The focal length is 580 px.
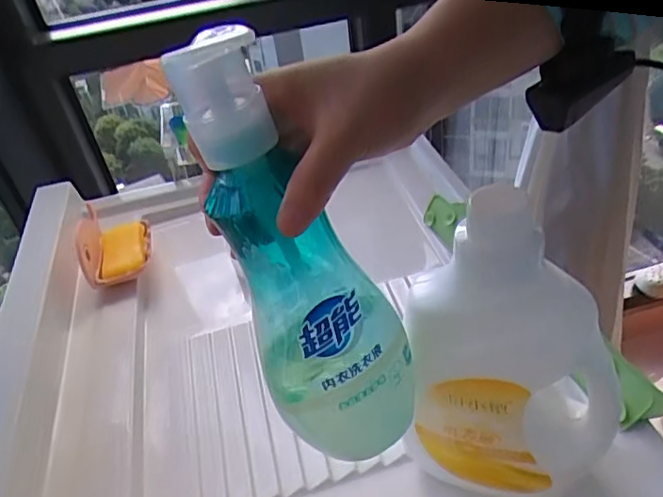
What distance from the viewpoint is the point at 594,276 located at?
124.8 cm

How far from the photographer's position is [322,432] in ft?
1.277

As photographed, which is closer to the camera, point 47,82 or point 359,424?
point 359,424

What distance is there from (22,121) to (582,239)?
1035mm

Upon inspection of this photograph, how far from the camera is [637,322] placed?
166.5 centimetres

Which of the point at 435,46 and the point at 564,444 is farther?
the point at 564,444

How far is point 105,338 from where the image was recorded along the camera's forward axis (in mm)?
709

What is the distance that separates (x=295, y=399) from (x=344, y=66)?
8.10 inches

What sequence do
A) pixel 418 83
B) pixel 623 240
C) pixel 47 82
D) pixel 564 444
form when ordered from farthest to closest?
pixel 623 240, pixel 47 82, pixel 564 444, pixel 418 83

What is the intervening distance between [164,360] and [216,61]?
49.7 centimetres

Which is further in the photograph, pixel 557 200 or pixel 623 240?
pixel 623 240

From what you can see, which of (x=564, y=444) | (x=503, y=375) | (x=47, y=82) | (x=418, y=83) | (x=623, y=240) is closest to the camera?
(x=418, y=83)

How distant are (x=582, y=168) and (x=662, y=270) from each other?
2.410 ft

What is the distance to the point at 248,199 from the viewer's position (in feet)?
1.011

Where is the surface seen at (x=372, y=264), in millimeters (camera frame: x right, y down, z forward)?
(70, 27, 1003)

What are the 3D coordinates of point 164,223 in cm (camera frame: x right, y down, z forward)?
(-27.3, -4.1, 95.4)

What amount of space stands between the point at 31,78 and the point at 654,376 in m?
1.847

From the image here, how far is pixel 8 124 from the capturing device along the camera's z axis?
36.47 inches

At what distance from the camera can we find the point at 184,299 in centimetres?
122.2

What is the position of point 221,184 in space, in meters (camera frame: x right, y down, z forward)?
(-0.060, -0.035, 0.318)

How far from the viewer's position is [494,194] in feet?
1.203

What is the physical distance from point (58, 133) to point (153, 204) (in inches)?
8.34

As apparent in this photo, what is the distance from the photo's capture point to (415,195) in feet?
2.955
